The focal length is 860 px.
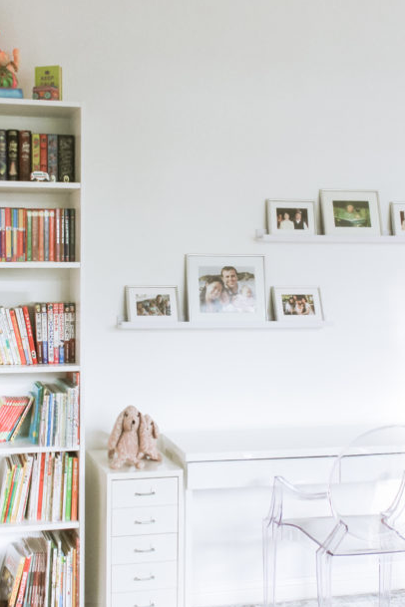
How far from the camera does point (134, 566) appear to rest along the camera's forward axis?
120 inches

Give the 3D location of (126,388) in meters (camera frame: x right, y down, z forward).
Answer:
(-0.31, 0.35, 3.48)

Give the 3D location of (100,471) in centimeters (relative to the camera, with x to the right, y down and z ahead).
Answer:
(-38, 62, 315)

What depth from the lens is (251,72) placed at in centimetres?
360

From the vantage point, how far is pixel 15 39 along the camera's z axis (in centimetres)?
334

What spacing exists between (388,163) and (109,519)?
1.93 m

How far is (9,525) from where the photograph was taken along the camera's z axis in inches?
122

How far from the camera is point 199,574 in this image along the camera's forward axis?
3.54 m

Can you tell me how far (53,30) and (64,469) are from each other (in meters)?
1.70

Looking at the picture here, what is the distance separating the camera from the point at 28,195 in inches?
131

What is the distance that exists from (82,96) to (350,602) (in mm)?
2364

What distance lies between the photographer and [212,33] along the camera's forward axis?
356cm

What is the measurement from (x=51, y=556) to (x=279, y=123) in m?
1.97

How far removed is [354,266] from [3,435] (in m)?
1.64

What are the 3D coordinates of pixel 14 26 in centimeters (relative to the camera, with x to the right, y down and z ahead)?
(-72, -107, 334)

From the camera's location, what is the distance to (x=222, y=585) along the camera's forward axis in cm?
357

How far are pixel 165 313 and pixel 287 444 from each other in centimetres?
72

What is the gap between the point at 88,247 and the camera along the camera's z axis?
135 inches
